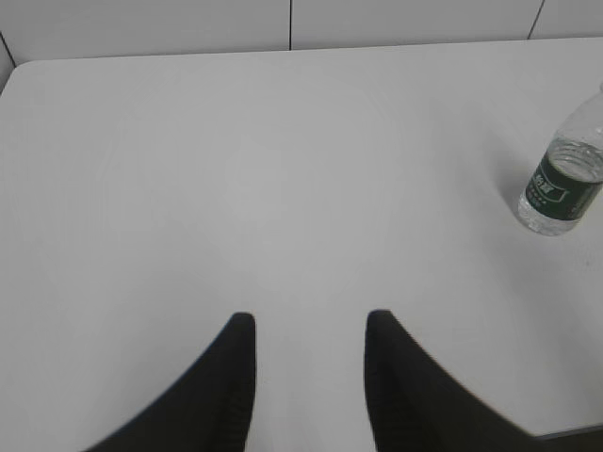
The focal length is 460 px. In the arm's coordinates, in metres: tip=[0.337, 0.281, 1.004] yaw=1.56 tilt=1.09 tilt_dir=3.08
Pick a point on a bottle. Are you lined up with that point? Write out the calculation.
Bottle: pixel (563, 185)
Spot straight below the gripper: below the image
Error right in the image ≈ 0.223 m
Error up in the image ≈ 0.219 m
Image right, in the arm's axes = (cos(yaw), sin(yaw)) = (cos(1.56), sin(1.56)) = (0.011, 1.000)
Image up, in the arm's axes = (-sin(yaw), cos(yaw)) = (-1.000, 0.011)
Move = error right * image right + error up * image up = 0.223 * (0.011, 1.000) + 0.219 * (-1.000, 0.011) = (-0.217, 0.225) m
New position = tip + move = (0.337, 0.281) + (-0.217, 0.225) = (0.120, 0.506) m
Length of the move = sqrt((-0.217)^2 + 0.225^2) = 0.313 m
Lined up (within 0.02 m)? 0.313 >= 0.02, so no
